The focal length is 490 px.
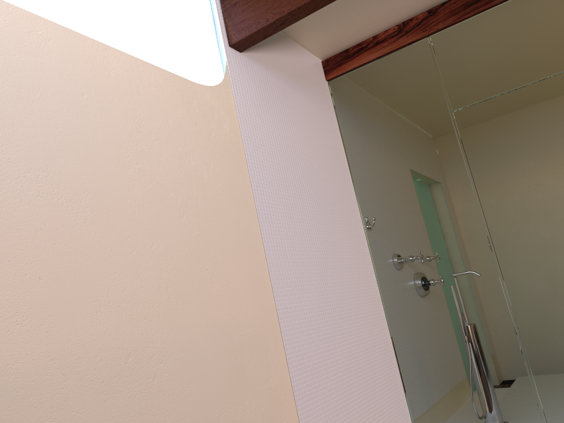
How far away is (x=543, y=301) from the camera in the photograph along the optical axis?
2.39 m

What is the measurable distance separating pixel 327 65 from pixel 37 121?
7.24ft

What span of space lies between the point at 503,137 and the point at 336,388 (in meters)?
1.54

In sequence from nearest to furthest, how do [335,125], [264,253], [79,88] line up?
[79,88], [264,253], [335,125]

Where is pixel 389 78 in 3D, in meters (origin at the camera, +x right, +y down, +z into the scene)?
(0.65, -0.92, 2.93)

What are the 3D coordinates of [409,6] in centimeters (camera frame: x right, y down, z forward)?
(73, -128, 279)

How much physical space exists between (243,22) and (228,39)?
10 cm

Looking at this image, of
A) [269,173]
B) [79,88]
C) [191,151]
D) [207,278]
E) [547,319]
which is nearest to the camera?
[79,88]

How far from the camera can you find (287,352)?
6.41ft

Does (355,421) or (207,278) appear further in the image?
(355,421)

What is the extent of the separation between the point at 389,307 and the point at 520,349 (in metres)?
0.70

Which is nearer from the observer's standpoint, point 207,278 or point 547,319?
point 207,278

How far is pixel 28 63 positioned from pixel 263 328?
1.17m

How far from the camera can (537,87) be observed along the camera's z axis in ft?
8.11

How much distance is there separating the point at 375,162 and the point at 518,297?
3.55 ft

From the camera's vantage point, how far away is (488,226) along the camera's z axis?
2.55 metres

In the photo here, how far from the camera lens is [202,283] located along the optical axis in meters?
1.66

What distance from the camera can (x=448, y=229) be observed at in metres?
2.66

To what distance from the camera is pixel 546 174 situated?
7.92ft

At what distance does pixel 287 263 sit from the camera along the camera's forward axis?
7.00ft

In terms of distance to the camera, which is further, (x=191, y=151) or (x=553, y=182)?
(x=553, y=182)

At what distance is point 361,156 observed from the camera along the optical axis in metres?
2.98

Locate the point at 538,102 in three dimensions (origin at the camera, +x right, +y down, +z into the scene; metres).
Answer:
(1.29, -0.65, 2.46)
